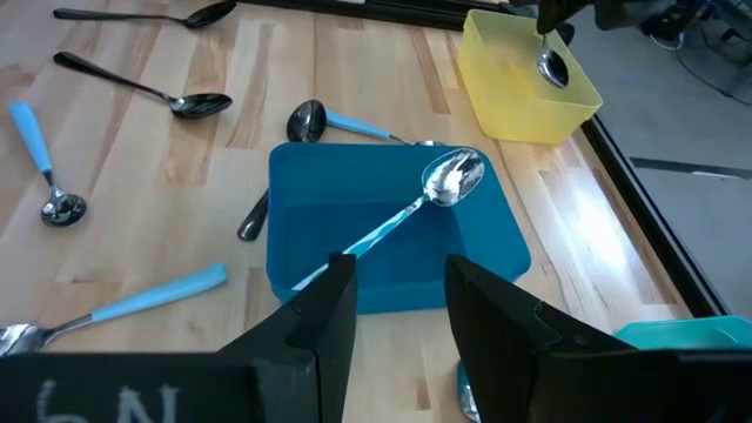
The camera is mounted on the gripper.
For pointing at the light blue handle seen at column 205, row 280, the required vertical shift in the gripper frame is down.
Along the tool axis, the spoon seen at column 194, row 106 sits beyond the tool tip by 29.5 centimeters.
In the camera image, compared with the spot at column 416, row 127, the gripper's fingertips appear lower.
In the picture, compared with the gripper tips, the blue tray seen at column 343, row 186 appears higher.
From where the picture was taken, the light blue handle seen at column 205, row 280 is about 27.9 centimeters away.
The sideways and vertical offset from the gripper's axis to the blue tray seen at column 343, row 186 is 3.8 centimeters left and 4.4 centimeters down.
